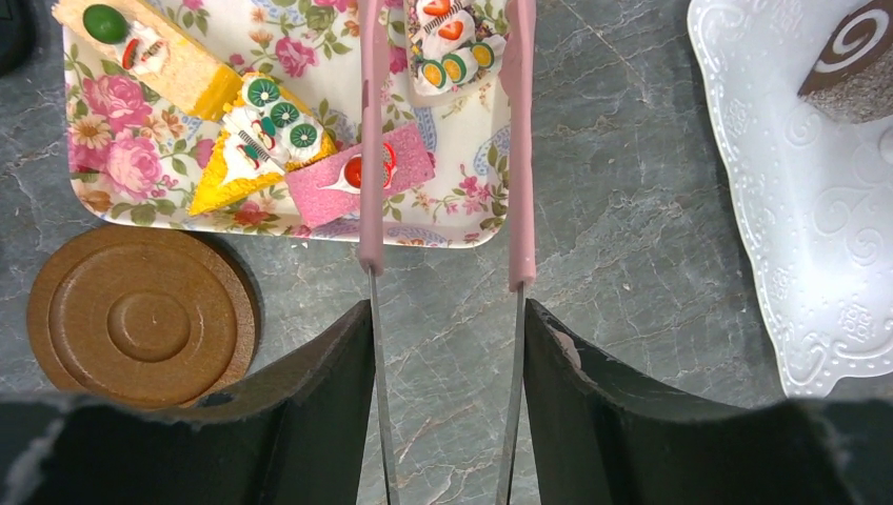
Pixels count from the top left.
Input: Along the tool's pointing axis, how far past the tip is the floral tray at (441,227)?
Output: about 87mm
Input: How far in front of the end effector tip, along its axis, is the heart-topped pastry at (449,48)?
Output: about 116mm
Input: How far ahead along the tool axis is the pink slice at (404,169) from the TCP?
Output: about 83mm
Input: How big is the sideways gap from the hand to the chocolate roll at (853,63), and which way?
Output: right: 209mm
